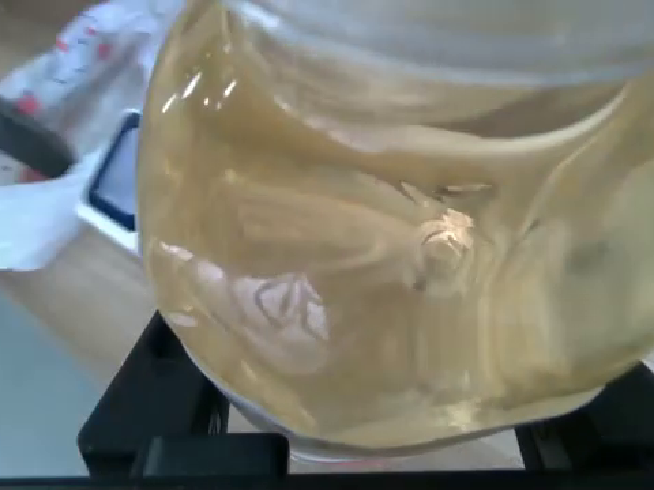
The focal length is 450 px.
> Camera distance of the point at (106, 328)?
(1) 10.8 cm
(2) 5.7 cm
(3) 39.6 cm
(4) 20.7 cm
3
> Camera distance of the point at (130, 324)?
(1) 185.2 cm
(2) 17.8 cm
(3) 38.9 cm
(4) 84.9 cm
3
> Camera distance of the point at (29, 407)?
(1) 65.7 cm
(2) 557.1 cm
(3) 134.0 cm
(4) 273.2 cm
3
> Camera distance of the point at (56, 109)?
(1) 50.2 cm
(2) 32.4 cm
1
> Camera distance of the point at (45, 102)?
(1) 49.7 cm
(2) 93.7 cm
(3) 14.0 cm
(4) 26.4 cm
1
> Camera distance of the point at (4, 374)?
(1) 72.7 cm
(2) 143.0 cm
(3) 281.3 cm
2
